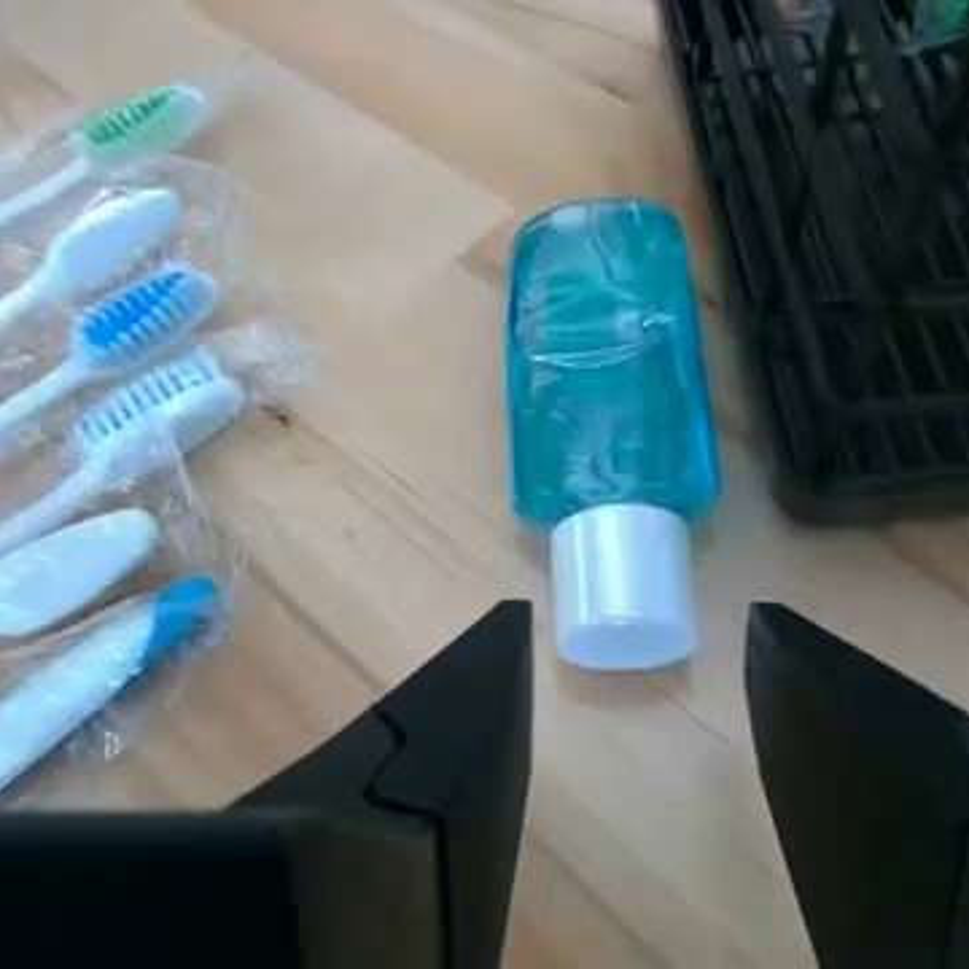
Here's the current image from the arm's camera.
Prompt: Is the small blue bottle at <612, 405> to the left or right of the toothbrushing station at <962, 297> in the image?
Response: left

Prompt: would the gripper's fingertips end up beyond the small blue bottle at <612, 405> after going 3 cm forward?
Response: no

